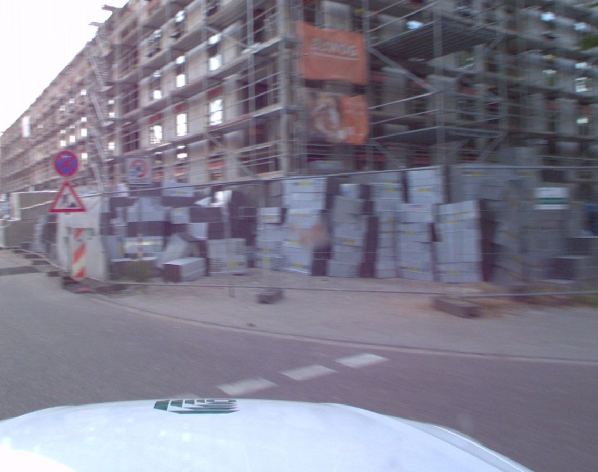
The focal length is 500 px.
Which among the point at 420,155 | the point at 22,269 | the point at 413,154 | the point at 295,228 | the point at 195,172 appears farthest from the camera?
the point at 195,172

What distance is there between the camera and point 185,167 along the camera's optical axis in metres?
22.0

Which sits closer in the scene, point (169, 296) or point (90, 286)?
point (169, 296)

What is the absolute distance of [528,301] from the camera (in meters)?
8.13

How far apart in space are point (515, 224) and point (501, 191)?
86 centimetres

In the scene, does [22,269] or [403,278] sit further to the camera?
[22,269]

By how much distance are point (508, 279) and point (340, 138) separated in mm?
6242

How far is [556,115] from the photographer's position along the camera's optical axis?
27384mm

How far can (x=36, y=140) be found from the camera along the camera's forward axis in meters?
42.7

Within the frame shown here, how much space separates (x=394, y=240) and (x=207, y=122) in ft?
27.2

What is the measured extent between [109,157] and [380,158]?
59.9 ft

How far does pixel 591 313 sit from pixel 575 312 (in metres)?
0.18

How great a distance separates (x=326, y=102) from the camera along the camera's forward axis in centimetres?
1620

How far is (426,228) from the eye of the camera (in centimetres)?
1368

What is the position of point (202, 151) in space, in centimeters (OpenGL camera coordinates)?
(-424, 356, -2099)

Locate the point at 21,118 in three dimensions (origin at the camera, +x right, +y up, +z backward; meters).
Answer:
(-30.41, 12.60, -49.46)

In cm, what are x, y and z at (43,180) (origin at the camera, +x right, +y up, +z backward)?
(-2410, 506, -4320)

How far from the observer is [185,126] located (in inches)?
836

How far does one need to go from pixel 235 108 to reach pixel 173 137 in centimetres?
539

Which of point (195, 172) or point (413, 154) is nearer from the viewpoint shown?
point (413, 154)

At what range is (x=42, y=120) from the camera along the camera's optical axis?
4046cm

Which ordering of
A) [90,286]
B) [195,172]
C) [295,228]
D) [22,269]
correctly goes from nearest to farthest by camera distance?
[90,286] → [295,228] → [22,269] → [195,172]

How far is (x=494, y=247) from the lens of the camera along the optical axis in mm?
13159
